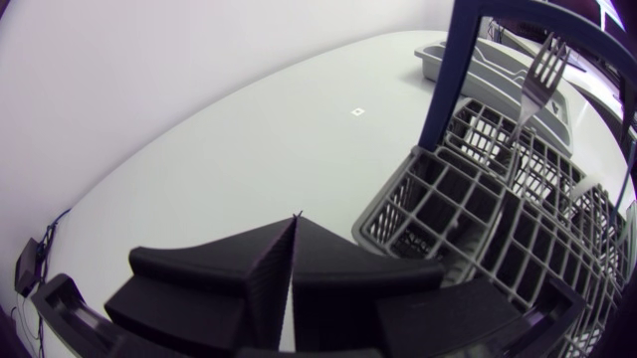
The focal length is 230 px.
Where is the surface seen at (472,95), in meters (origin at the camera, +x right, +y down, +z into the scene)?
(0.293, -0.120, 0.316)

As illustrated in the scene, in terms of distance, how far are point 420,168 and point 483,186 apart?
0.039 meters

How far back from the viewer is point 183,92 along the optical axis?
1.376 ft

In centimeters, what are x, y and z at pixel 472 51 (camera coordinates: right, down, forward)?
(7.0, -4.8, 6.9)

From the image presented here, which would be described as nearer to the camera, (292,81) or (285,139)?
(285,139)

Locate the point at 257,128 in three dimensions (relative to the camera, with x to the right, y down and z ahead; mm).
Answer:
(-85, -55, 360)

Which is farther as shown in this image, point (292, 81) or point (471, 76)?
point (292, 81)

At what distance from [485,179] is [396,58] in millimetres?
472

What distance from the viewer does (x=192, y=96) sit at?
438mm

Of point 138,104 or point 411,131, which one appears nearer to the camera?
point 411,131

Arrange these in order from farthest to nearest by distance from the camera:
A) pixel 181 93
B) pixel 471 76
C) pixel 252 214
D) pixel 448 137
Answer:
pixel 181 93 → pixel 471 76 → pixel 252 214 → pixel 448 137

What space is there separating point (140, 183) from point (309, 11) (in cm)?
53.8

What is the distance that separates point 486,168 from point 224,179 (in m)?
0.293

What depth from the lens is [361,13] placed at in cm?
55.9

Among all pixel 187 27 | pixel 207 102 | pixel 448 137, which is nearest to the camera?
pixel 448 137

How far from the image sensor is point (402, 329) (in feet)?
0.090

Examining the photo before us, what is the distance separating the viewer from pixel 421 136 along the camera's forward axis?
11.3 centimetres

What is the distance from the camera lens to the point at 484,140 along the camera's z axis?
0.256 meters

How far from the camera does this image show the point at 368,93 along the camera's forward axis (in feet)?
1.240

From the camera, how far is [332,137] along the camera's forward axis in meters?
0.314

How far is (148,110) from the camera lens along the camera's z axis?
15.21 inches

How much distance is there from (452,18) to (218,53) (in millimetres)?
472

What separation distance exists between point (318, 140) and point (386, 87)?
186mm
